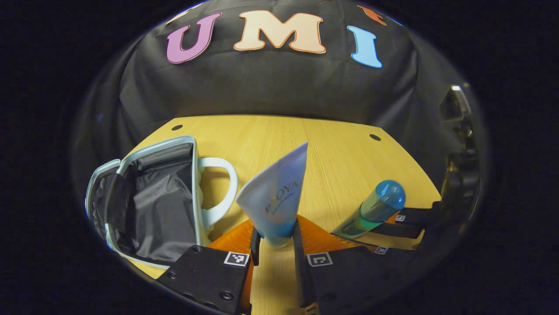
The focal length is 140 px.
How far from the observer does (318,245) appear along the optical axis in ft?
0.260

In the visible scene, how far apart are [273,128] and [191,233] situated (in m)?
0.417

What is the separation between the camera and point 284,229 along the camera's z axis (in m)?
0.106

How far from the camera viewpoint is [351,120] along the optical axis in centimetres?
58.0

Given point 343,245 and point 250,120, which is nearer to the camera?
point 343,245

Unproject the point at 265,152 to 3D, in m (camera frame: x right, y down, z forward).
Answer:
(-0.037, -0.023, 0.354)

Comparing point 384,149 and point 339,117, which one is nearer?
point 384,149

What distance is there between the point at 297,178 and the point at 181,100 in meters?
0.743

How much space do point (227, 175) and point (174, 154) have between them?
147mm

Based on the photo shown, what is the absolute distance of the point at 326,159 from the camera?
0.340 m

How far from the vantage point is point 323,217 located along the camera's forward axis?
0.207 metres

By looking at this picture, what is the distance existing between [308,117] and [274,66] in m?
0.292

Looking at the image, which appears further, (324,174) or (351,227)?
(324,174)

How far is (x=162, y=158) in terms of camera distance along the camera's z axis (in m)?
0.250

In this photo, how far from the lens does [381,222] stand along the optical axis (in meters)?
0.099

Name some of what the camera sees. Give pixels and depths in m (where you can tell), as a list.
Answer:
- tube (277, 197): 0.080 m
- table (340, 153): 0.367 m
- open case (148, 201)

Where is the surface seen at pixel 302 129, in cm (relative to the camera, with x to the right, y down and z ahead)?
(8.1, -12.3, 47.9)

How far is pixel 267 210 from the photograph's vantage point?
0.264 feet
